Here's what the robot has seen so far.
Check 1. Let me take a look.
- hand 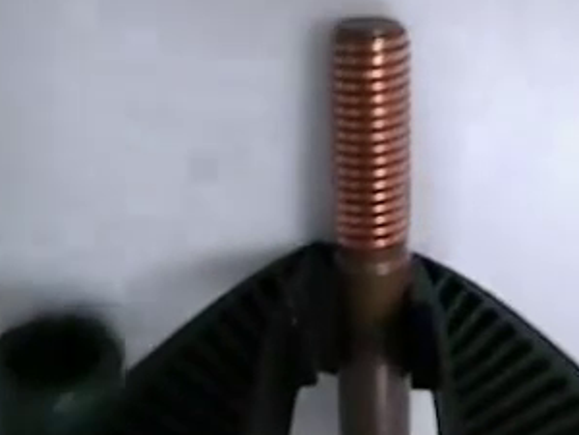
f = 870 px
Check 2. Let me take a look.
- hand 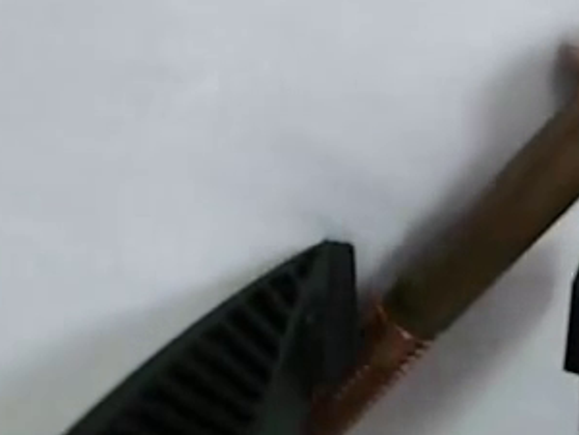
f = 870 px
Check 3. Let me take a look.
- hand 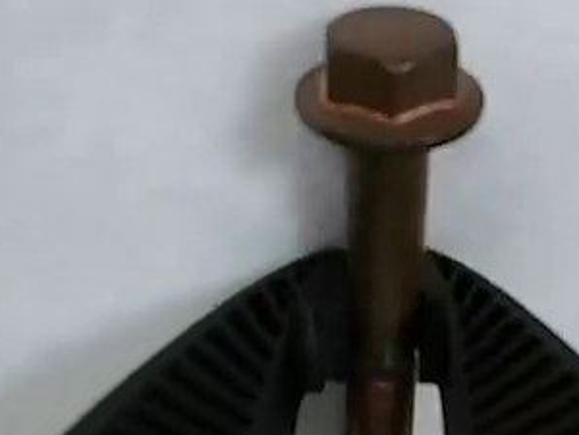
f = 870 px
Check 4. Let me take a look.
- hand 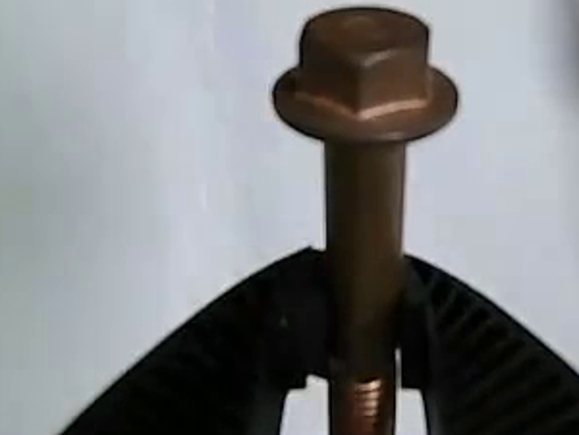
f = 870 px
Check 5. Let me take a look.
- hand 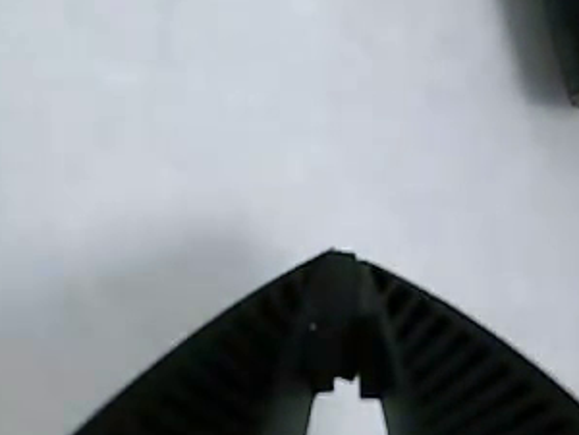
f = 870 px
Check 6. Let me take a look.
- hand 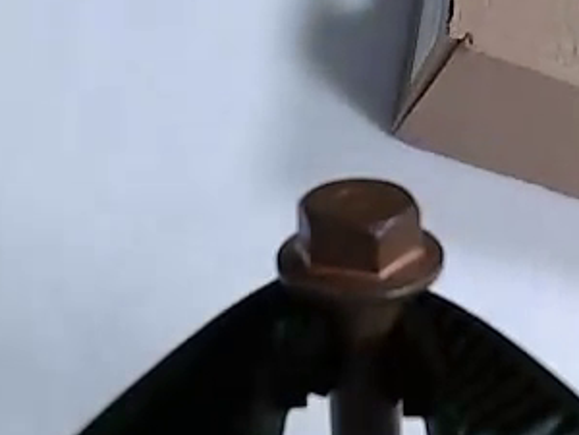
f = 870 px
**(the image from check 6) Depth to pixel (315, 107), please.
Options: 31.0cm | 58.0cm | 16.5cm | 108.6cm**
31.0cm

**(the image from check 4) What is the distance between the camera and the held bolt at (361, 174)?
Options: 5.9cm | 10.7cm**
10.7cm

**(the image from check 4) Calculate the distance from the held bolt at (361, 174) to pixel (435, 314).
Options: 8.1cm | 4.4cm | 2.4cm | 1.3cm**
2.4cm

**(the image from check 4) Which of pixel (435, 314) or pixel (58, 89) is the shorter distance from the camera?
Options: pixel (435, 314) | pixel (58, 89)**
pixel (435, 314)

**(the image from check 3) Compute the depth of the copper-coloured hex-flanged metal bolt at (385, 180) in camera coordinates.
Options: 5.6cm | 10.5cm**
10.5cm

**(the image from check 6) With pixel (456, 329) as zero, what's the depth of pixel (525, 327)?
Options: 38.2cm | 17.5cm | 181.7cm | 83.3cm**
17.5cm

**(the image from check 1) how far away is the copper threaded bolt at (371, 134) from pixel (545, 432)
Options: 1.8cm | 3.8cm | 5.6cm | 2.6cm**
3.8cm

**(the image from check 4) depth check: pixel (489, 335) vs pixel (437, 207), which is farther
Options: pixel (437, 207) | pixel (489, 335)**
pixel (437, 207)

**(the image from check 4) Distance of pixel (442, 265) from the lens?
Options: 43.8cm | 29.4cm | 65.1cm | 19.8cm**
29.4cm

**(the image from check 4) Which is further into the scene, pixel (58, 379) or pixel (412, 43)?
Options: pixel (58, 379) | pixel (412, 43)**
pixel (58, 379)

